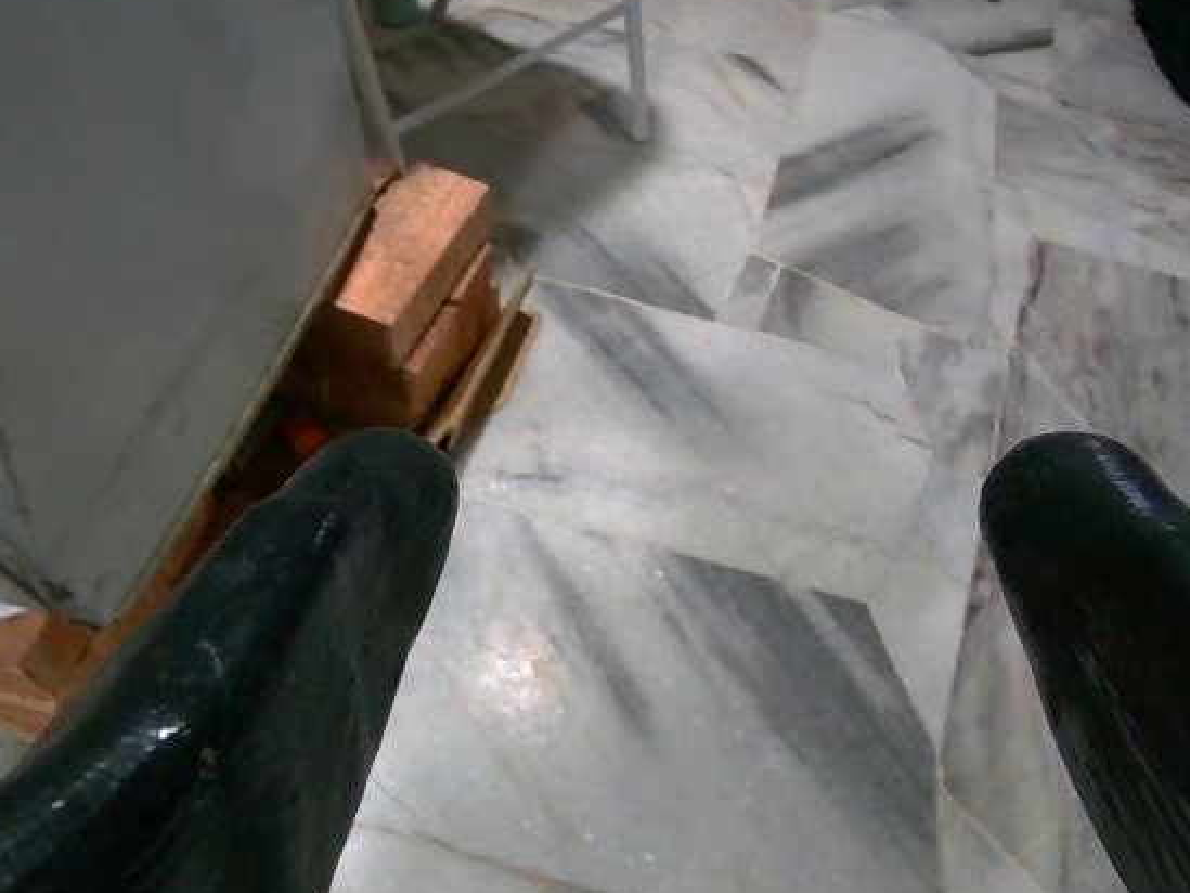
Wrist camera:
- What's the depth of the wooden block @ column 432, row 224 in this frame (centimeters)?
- 84.7 centimeters
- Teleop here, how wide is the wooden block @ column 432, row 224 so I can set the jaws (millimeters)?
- 88 millimeters
